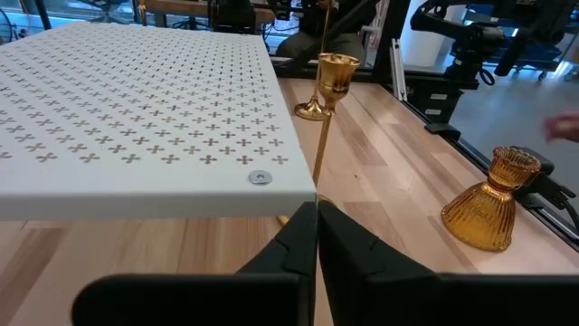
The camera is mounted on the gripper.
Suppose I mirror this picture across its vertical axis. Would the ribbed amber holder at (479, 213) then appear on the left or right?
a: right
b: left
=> b
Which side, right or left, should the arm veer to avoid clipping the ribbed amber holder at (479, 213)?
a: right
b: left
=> b
